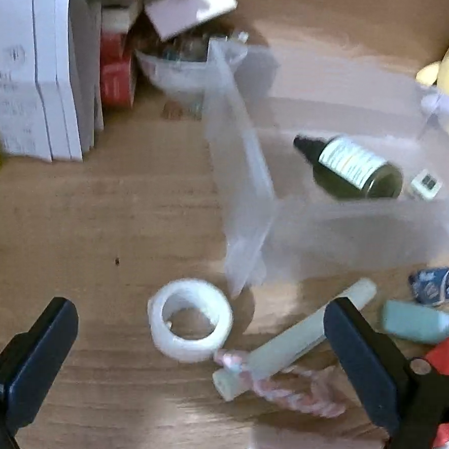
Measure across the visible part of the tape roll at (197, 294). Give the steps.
True size ≈ 3.7 cm
Edges: (149, 320), (232, 320)
Apparent size = 232 - 149 = 83 px
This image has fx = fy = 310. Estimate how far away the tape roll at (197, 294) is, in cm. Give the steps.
Distance from the camera = focal length × true size / apparent size = 310 × 3.7 / 83 = 13.8 cm
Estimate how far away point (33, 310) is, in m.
0.152
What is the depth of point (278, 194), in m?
0.222
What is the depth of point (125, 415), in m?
0.124
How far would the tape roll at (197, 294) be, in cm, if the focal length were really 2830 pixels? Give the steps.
Distance from the camera = focal length × true size / apparent size = 2830 × 3.7 / 83 = 126.2 cm
